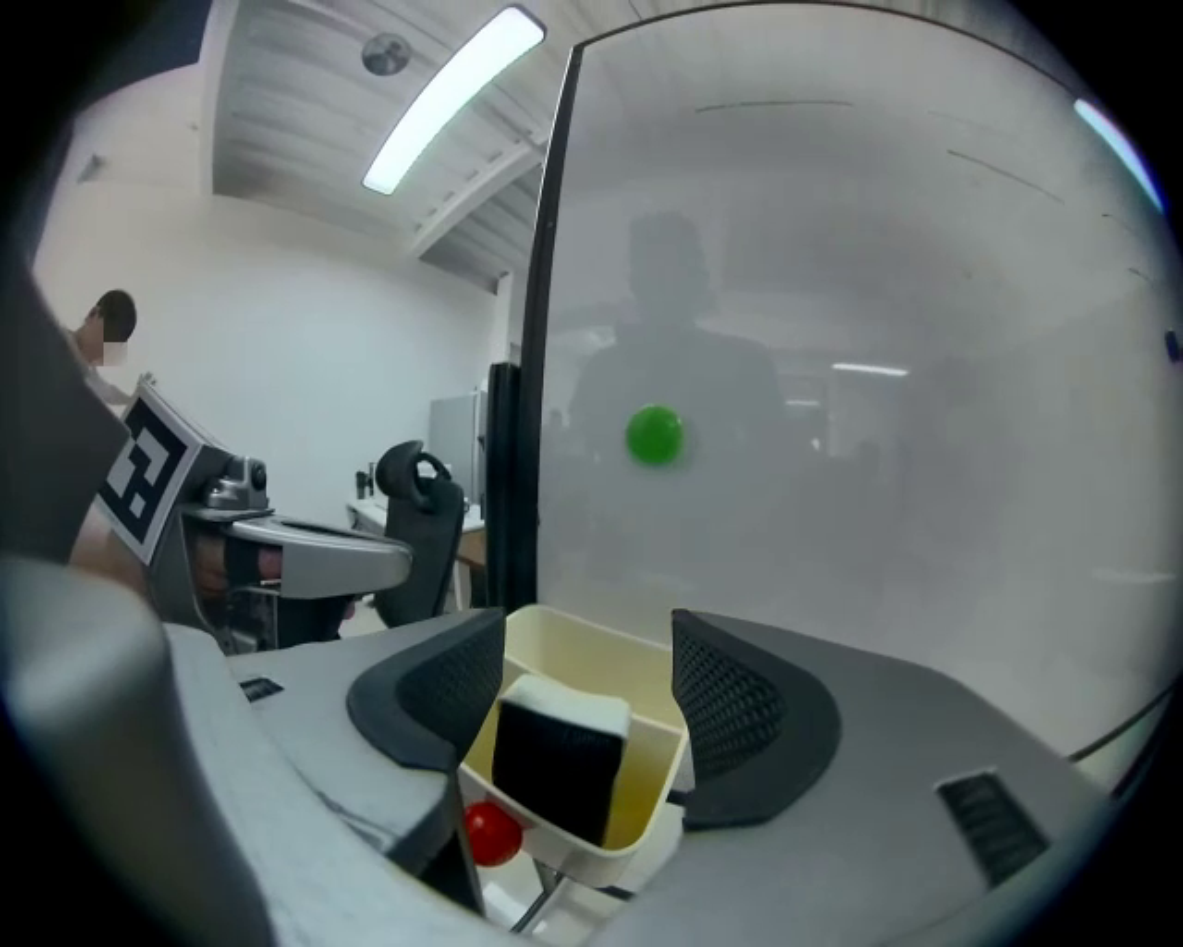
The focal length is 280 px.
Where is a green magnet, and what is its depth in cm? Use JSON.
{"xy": [655, 431], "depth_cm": 13.8}
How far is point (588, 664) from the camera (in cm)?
16.4
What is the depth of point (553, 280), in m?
0.17
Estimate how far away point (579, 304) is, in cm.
16.6
